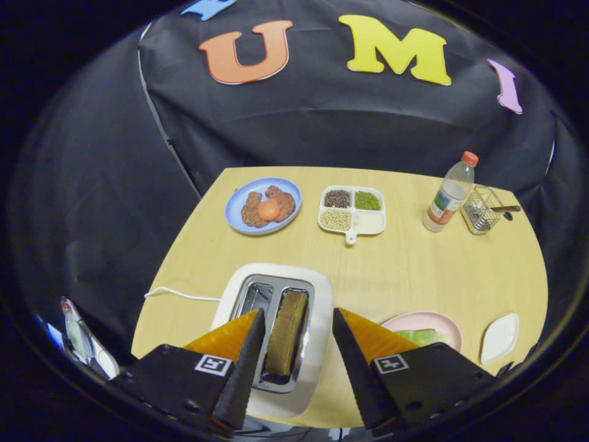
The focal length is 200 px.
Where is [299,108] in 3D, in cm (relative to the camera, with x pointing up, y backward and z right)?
(42.1, -54.5, 1.1)

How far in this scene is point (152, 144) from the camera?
0.57 metres

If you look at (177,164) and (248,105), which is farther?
(177,164)

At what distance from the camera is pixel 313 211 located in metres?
0.49

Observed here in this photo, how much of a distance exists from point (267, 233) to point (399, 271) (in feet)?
1.00

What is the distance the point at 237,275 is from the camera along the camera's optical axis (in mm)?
207

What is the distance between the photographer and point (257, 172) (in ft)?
2.12

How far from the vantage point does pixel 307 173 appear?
0.61 meters

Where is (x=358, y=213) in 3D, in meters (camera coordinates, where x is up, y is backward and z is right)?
(0.019, -0.447, 0.148)

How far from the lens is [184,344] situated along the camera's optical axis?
274mm

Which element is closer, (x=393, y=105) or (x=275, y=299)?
(x=275, y=299)

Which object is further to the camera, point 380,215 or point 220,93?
point 220,93

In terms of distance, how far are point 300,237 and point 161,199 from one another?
0.66m

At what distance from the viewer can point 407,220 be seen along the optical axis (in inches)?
17.08

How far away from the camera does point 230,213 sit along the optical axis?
1.604ft

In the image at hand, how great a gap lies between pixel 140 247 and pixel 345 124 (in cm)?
96.6

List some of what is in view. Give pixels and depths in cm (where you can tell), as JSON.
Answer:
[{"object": "white toaster", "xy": [318, 320], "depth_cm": 16.5}, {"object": "wire holder", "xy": [481, 210]}, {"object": "pink plate", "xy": [427, 321], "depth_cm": 24.0}, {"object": "blue plate", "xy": [237, 202], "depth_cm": 51.7}, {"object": "water bottle", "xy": [449, 193]}, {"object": "small white tray", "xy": [500, 337]}]

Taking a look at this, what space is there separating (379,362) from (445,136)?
0.79 m
